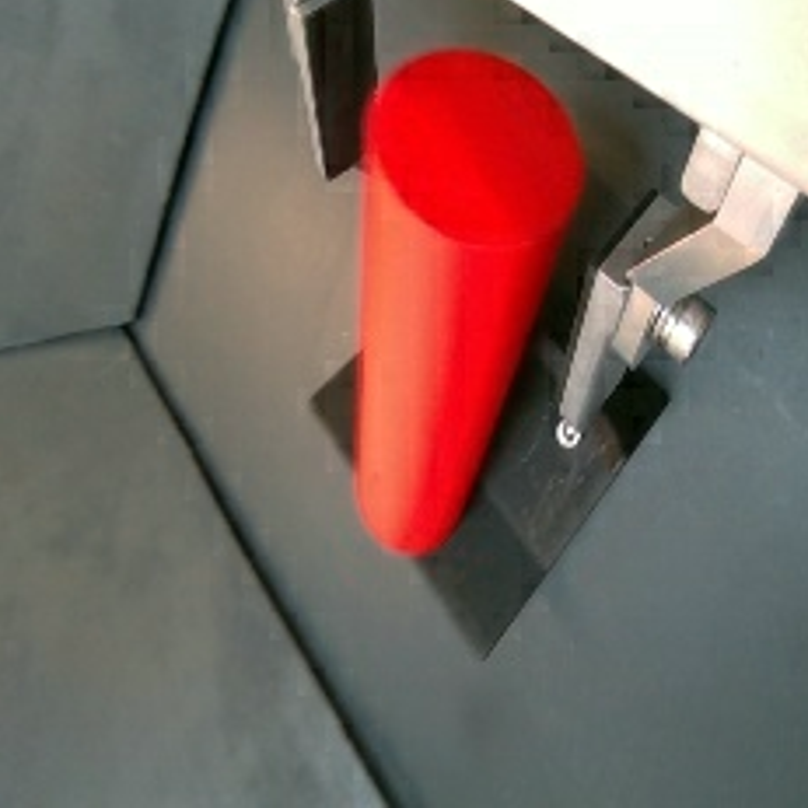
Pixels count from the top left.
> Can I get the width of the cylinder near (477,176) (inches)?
~2 inches.
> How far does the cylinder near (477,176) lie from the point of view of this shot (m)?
~0.12 meters.
